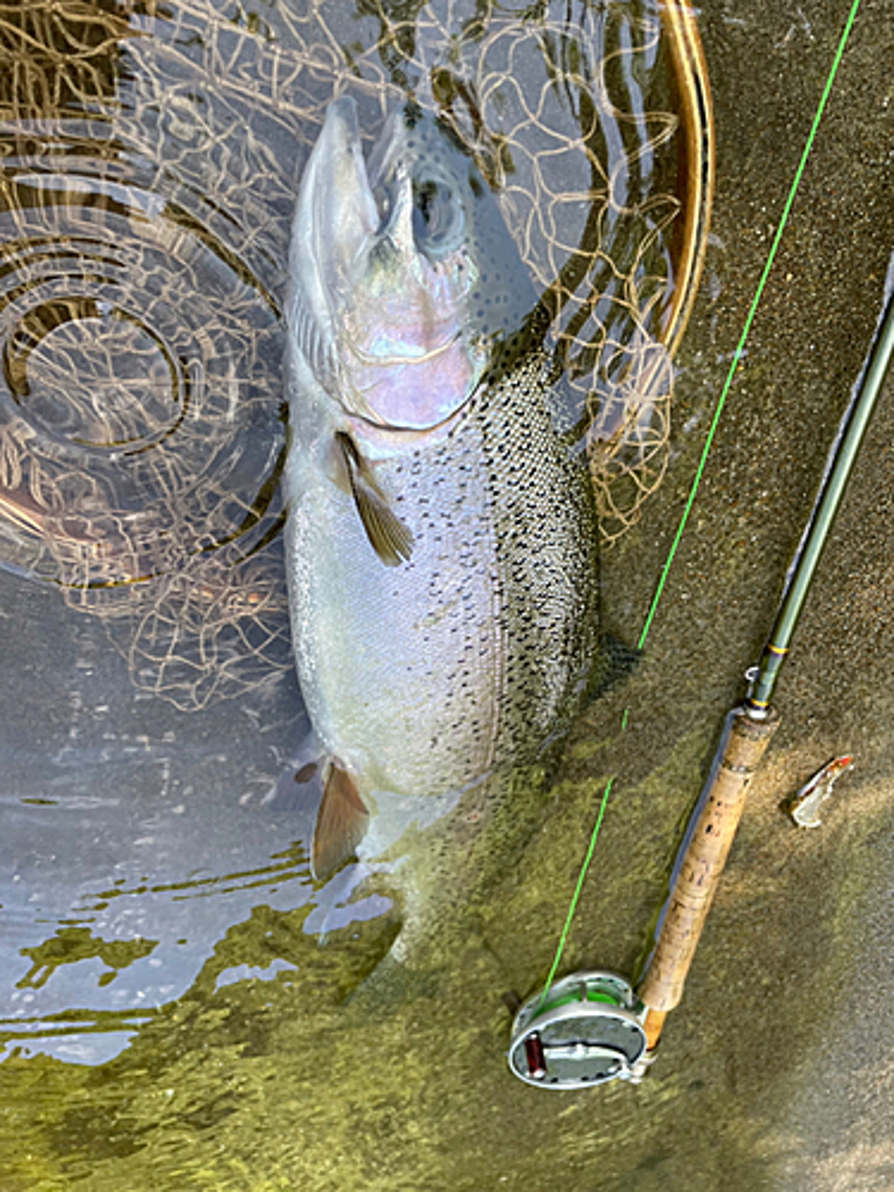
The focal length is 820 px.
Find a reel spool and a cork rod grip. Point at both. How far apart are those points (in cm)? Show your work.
Reel spool: pixel (580, 1033), depth ≈ 46.2 cm
Cork rod grip: pixel (704, 859), depth ≈ 45.4 cm
Gap in the image plane ≈ 12.1 cm
Depth gap = 46.2 - 45.4 = 0.8 cm
Distance = √(gap in the image plane² + depth gap²) = √(12.1² + 0.8²) = 12.1 cm
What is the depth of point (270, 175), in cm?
32.4
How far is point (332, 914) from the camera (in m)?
0.43
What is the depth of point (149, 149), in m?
0.32
